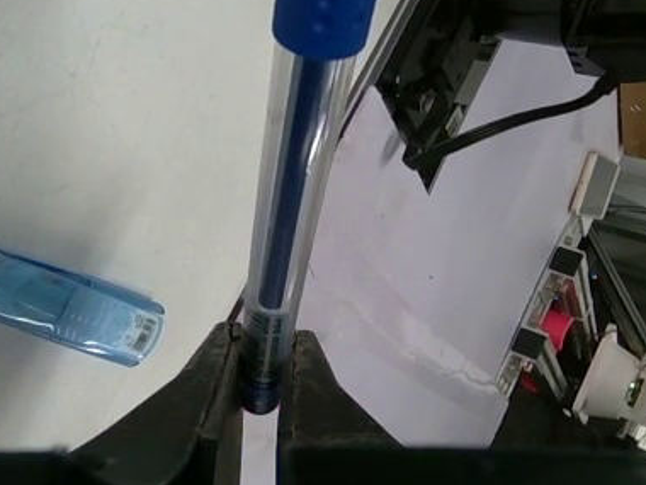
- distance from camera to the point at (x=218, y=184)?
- About 27.6 cm.
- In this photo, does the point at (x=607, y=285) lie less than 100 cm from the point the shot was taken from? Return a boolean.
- False
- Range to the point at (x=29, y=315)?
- About 20.5 cm.
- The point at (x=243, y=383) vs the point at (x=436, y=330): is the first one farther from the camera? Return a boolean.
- False
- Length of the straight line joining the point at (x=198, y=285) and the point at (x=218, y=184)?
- About 4.4 cm.
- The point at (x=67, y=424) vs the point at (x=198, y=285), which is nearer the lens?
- The point at (x=67, y=424).
